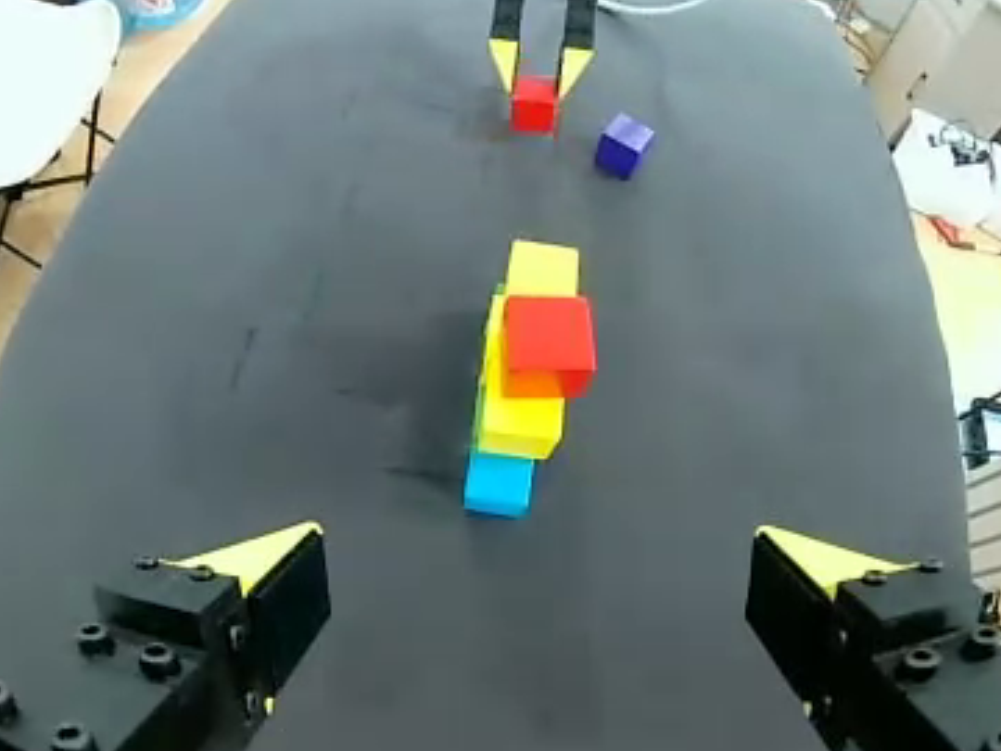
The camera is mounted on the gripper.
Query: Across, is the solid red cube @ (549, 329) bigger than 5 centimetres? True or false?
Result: False
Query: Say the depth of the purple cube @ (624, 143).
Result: 39.3 centimetres
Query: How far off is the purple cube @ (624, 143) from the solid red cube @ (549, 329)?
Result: 22.6 centimetres
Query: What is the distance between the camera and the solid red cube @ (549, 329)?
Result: 21.5 centimetres
